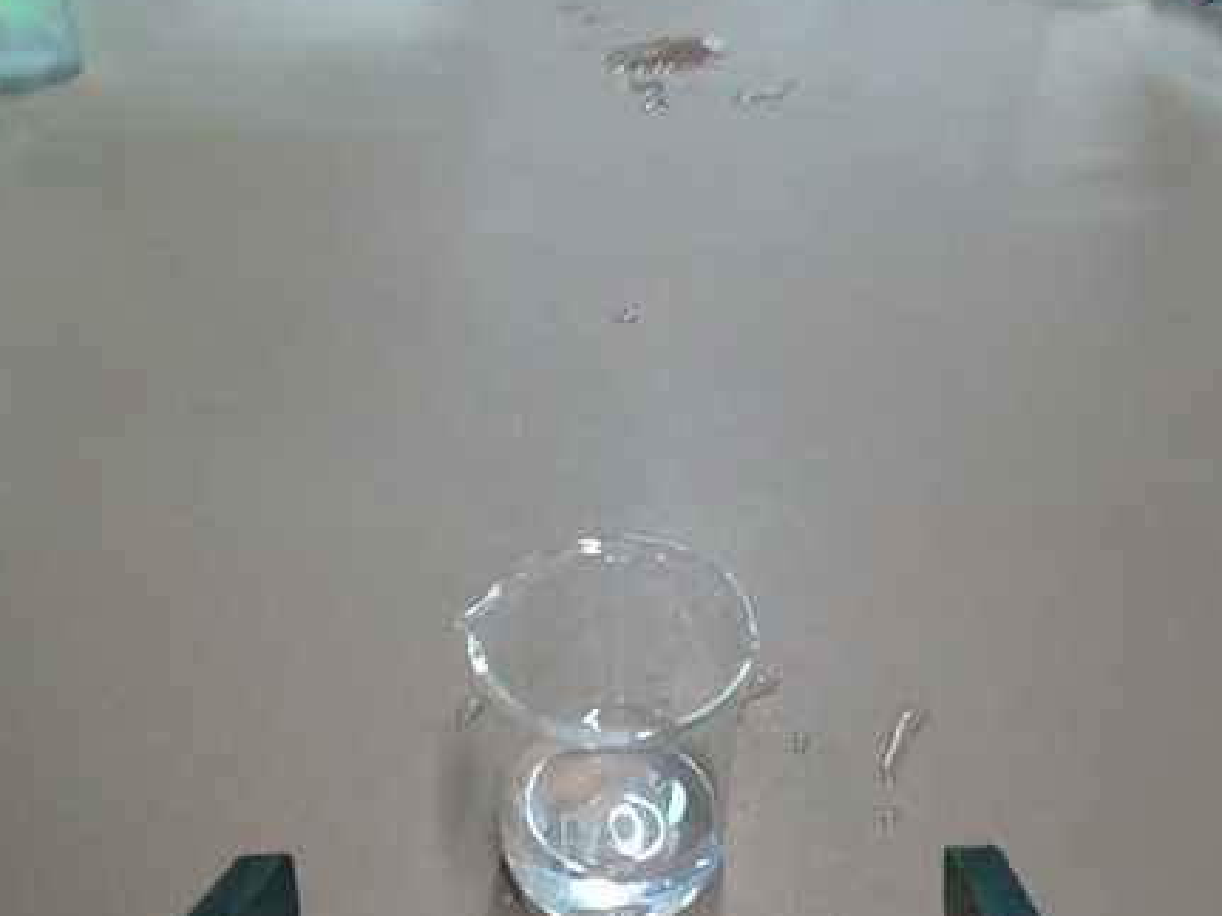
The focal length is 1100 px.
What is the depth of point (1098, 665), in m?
0.268
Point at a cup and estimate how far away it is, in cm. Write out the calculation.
Pixel: (613, 650)
Opposite edges: (496, 758), (738, 710)
Span in the image = sqrt((738 - 496)^2 + (758 - 710)^2) = 247 px
Actual span: about 5.4 cm
Distance = focal length * actual span / span in the image = 1100 * 5.4 / 247 = 24.0 cm
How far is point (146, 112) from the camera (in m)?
0.565
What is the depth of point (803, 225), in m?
0.482
